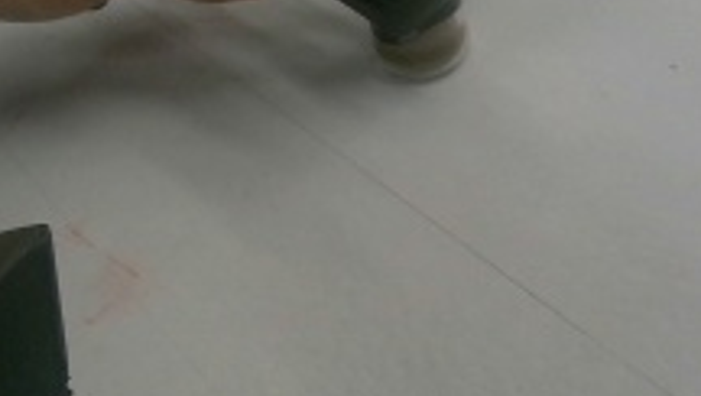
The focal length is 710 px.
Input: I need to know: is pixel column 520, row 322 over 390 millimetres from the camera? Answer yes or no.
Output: no
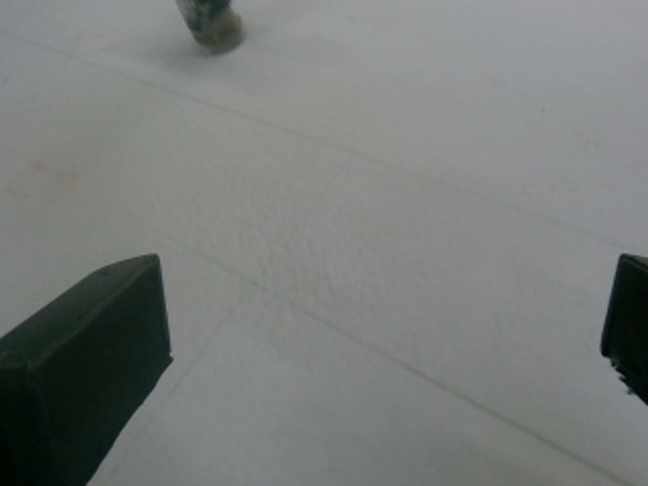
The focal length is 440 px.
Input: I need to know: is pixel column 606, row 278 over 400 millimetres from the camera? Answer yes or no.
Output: no
